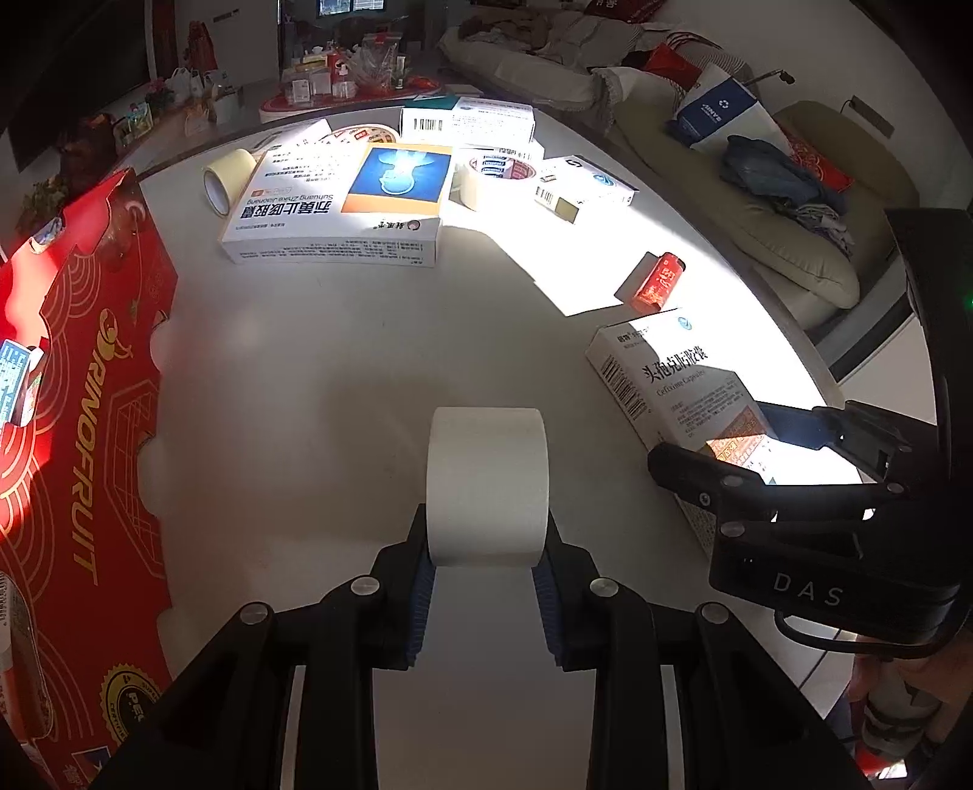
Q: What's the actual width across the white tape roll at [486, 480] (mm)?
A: About 29 mm.
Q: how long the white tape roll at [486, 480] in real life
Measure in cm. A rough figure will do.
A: About 4 cm.
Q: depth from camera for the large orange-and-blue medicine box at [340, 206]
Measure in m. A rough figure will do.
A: About 0.16 m.
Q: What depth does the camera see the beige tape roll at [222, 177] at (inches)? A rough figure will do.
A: About 7 in.
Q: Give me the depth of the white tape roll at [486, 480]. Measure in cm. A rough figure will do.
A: About 9 cm.
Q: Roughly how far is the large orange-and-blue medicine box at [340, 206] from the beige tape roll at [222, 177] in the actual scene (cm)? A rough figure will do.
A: About 11 cm.
